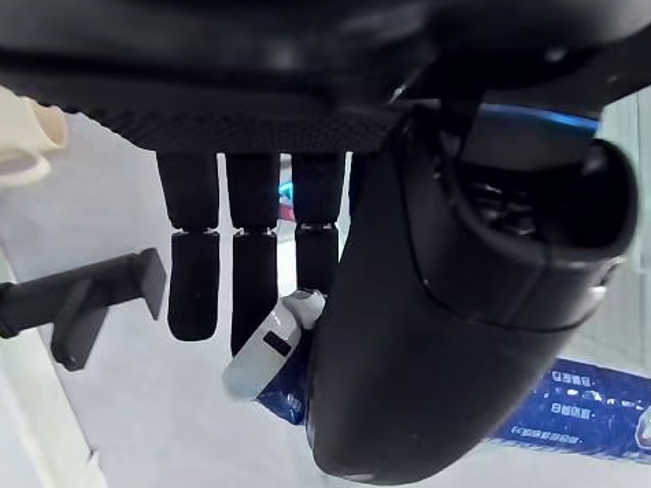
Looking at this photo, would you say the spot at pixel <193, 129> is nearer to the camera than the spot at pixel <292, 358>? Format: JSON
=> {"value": true}
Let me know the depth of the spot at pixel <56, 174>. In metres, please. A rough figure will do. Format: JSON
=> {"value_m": 0.50}
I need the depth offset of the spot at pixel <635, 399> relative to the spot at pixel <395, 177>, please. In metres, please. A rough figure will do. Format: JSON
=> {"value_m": 0.08}
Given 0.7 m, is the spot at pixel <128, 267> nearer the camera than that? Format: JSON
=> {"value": true}
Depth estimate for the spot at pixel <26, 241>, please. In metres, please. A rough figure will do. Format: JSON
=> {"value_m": 0.50}
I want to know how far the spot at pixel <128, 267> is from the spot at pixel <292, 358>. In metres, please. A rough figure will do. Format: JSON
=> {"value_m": 0.39}
